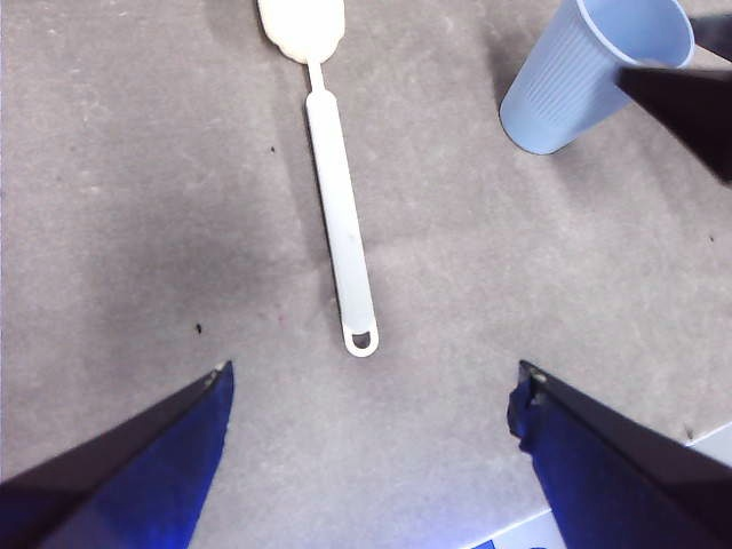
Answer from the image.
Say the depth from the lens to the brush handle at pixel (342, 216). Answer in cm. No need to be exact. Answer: roughly 31 centimetres
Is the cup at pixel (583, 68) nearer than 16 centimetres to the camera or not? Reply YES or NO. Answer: NO
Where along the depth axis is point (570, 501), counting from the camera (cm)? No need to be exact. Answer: roughly 6 centimetres
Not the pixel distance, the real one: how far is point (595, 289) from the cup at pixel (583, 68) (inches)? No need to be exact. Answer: roughly 6 inches
